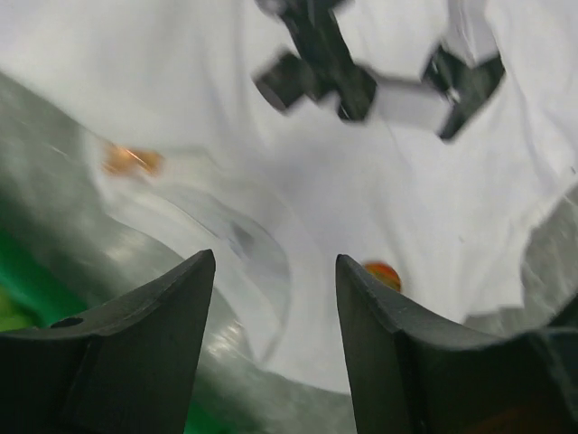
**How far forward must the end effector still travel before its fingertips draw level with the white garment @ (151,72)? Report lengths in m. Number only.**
0.149

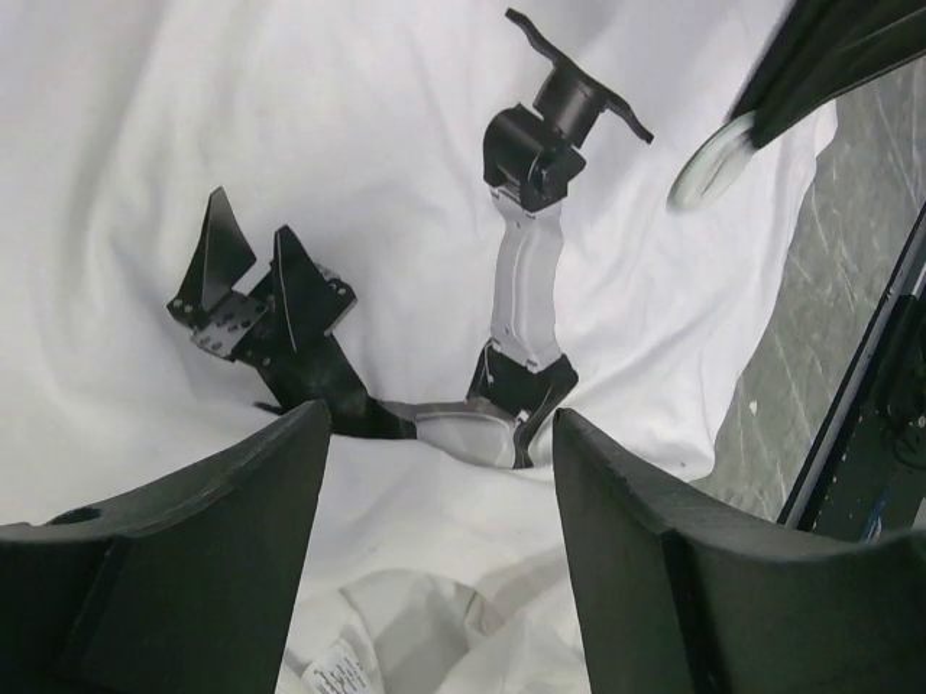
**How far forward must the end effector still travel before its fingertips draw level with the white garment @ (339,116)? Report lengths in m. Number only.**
0.172

